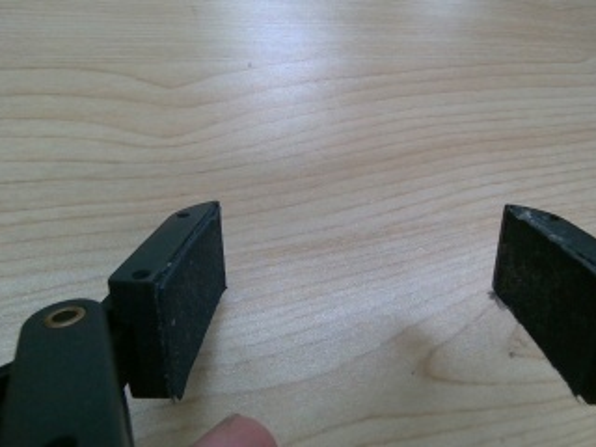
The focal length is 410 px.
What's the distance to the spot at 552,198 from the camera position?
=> The image puts the spot at 552,198 at a depth of 15 cm.
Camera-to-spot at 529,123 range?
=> The estimated depth of the spot at 529,123 from the camera is 17 cm.
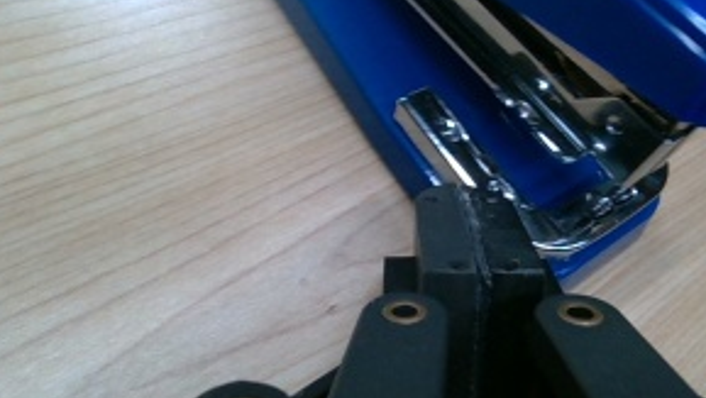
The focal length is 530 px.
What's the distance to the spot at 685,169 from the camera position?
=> The image puts the spot at 685,169 at a depth of 14 cm.
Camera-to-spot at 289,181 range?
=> The estimated depth of the spot at 289,181 from the camera is 12 cm.
